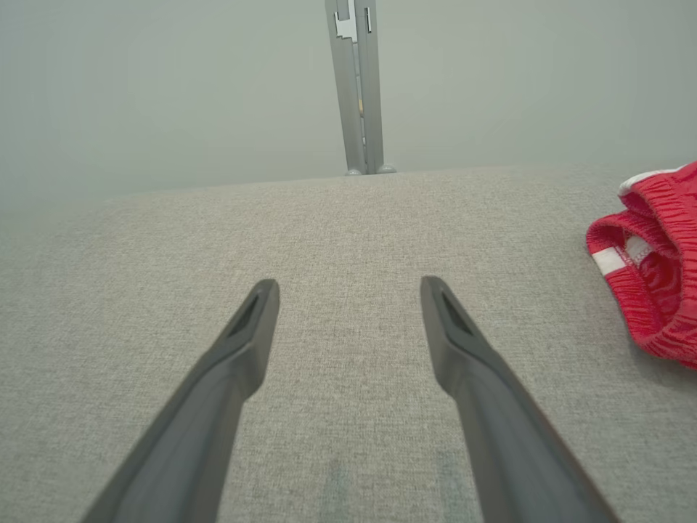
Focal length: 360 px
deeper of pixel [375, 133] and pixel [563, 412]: pixel [375, 133]
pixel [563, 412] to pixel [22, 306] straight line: 37.7 cm
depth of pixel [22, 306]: 27.3 cm
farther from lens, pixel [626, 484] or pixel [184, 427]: pixel [626, 484]
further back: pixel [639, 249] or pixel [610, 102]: pixel [610, 102]
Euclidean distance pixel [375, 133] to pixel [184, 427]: 67.3 cm
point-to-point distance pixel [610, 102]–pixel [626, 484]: 67.8 cm
